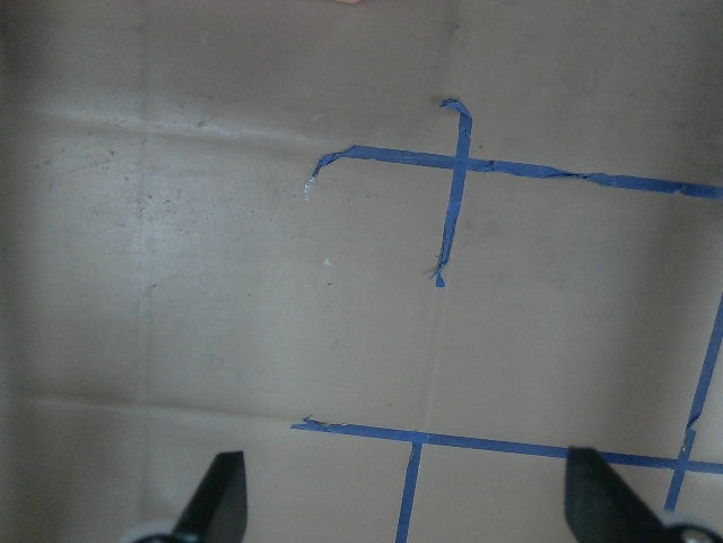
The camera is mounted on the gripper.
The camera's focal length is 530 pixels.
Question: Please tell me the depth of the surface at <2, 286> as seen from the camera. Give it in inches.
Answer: 17.5

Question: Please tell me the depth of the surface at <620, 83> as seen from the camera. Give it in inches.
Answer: 15.8

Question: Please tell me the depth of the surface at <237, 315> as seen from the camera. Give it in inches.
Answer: 17.6

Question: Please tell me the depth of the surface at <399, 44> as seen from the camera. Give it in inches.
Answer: 15.7

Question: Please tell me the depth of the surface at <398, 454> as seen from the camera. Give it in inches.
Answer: 18.6

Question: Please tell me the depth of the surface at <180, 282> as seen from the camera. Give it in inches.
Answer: 17.4

